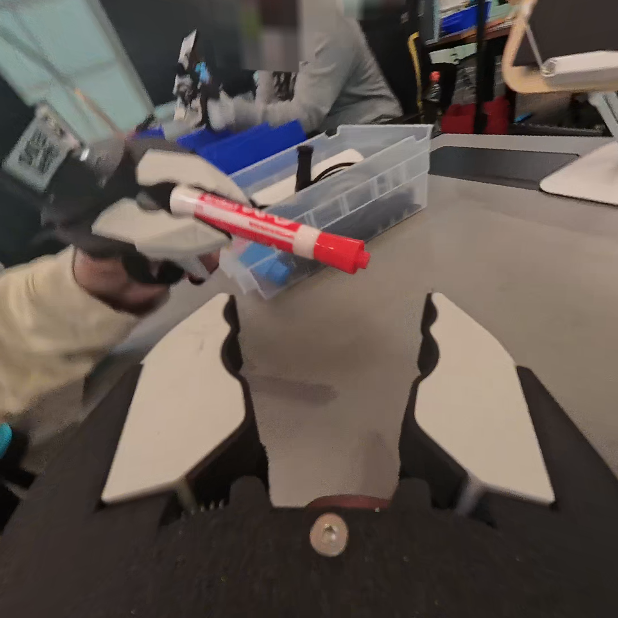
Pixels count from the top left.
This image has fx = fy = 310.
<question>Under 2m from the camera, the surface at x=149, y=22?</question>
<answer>No.</answer>
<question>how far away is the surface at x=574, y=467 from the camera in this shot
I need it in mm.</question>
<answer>58mm or so.</answer>
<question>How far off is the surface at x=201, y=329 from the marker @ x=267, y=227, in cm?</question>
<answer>That's roughly 8.8cm.</answer>
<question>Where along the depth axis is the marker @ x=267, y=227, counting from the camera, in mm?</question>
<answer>Around 174mm.</answer>
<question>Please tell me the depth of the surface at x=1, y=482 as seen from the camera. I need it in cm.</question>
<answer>I'd estimate 41.5cm.</answer>
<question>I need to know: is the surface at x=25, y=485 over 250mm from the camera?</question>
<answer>Yes.</answer>
